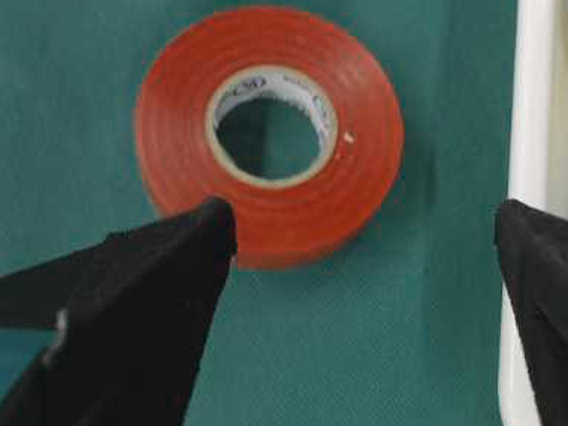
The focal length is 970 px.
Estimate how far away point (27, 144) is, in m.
0.273
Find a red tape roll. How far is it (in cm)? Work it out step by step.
Location: (174, 135)
Edge pixels: (157, 58), (380, 206)
Size in pixels = √((380 - 157)² + (206 - 58)²) = 268 px
Actual size ≈ 7.4 cm
Depth = focal length × actual size / size in pixels = 970 × 7.4 / 268 = 26.8 cm
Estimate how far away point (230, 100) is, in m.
0.281
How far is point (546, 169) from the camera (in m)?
0.258
